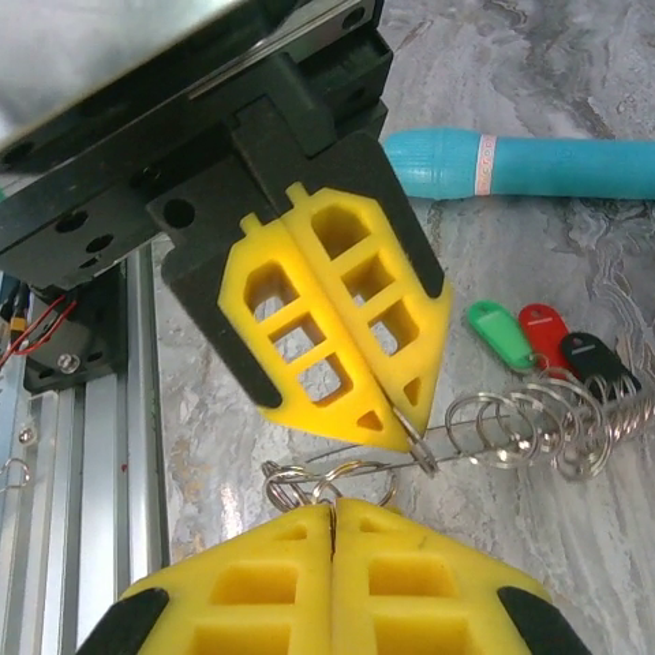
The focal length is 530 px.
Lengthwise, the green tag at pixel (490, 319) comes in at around 0.046 meters.
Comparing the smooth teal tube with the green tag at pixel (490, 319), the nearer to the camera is the green tag.
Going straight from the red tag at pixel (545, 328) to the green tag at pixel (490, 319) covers 0.027 meters.
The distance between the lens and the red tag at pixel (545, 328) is 0.273 meters.
